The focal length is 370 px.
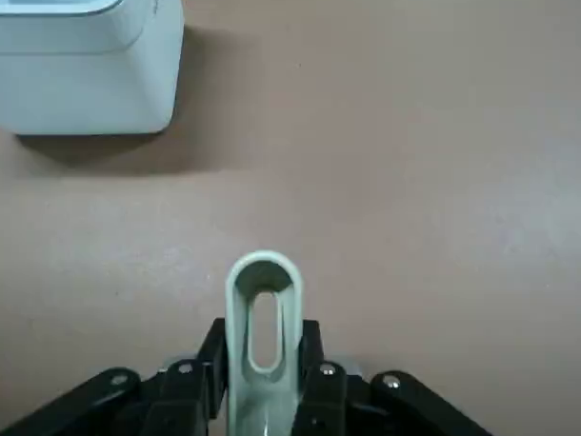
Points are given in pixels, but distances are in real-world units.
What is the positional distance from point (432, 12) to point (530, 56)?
10.2 centimetres

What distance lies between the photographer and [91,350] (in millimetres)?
236

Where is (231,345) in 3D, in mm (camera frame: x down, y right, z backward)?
(46, -21, -134)

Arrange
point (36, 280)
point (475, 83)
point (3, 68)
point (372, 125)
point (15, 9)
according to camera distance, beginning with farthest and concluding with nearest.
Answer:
point (475, 83)
point (372, 125)
point (36, 280)
point (3, 68)
point (15, 9)

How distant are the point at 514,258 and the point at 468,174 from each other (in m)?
0.07

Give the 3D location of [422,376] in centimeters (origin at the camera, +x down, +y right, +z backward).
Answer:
(10.1, 8.4, -23.5)

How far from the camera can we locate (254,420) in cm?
13.8

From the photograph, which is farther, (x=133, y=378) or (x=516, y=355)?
(x=516, y=355)

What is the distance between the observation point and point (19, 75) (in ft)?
0.75

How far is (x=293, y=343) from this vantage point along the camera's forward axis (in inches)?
5.40

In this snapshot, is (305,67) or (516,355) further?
(305,67)

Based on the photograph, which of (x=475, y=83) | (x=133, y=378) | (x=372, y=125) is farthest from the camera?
(x=475, y=83)

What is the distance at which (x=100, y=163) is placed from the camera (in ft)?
0.96

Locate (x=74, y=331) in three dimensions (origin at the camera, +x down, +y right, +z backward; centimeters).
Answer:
(7.5, -14.3, -24.1)

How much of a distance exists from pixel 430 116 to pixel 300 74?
12.1cm

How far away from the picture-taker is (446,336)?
246mm

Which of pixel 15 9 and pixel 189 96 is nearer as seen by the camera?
pixel 15 9

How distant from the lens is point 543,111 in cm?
32.4

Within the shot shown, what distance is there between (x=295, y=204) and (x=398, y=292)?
0.10m

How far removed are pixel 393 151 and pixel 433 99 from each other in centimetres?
7.0

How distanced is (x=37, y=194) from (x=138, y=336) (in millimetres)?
140

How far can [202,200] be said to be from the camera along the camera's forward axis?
0.28 meters

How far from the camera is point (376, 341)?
243 mm
